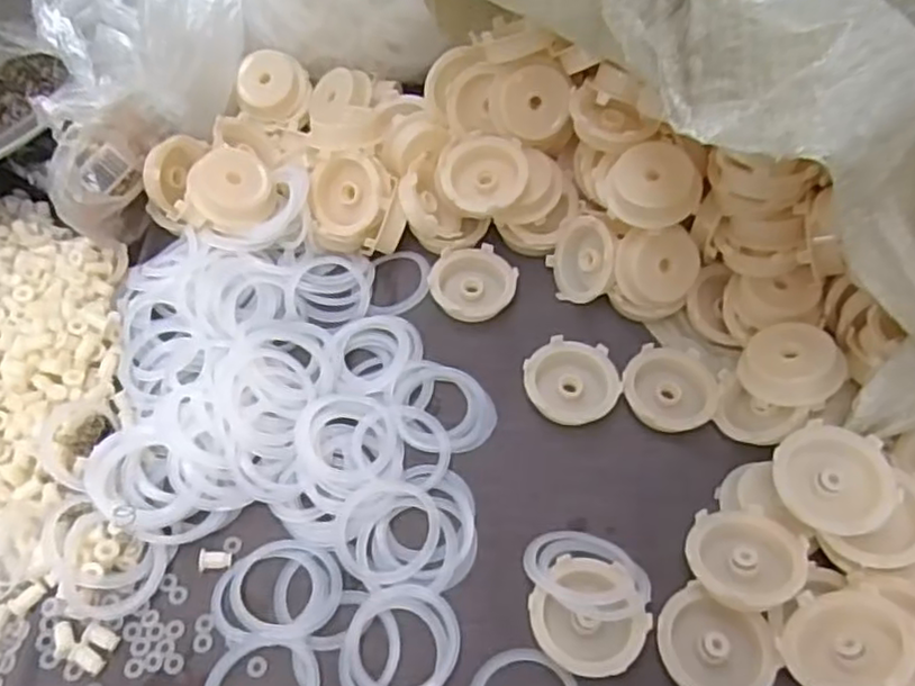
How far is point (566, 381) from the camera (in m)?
0.424
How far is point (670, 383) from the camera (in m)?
0.424
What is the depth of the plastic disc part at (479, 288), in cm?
47.4
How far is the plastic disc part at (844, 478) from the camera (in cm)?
35.5
